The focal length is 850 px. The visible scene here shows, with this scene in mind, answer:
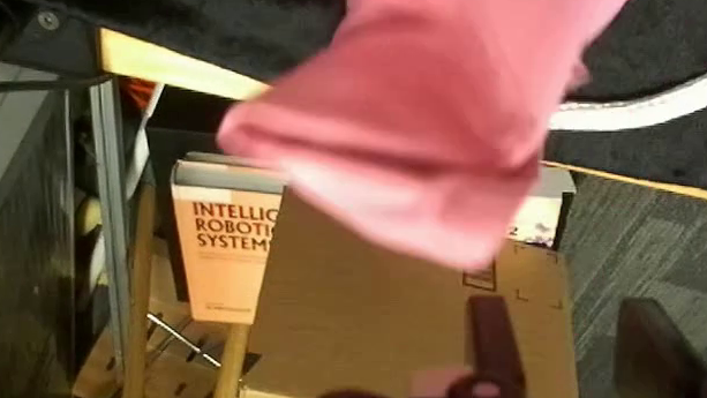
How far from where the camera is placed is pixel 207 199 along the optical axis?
3.419 ft

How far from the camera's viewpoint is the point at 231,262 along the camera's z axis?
112.9 centimetres

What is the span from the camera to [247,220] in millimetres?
1060

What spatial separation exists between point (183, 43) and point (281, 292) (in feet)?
1.597

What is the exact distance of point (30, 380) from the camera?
1738 millimetres

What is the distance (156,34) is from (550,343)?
1.981 feet

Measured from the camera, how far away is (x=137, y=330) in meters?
1.692

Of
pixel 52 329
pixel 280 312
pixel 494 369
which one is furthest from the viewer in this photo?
pixel 52 329

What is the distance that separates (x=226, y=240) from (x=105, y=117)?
0.686 metres

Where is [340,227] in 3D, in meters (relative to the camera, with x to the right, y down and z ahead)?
(-0.013, 0.033, 0.945)

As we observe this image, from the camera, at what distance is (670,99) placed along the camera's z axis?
38.9cm

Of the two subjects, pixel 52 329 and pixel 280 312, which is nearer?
pixel 280 312

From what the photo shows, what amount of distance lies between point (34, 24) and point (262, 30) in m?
0.101

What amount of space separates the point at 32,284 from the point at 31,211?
0.618 feet

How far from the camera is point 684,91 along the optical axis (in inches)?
15.17

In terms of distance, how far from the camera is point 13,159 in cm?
130.8

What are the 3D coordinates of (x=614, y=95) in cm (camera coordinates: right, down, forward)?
(12.6, -5.0, 40.1)

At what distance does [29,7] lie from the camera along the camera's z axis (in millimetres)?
384

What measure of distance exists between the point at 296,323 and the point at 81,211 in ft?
4.033

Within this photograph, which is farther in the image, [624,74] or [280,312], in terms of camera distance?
[280,312]

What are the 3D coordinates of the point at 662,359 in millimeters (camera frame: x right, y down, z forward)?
(51, 27, 136)

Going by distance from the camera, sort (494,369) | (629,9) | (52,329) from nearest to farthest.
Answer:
(494,369) → (629,9) → (52,329)

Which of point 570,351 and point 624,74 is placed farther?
point 570,351
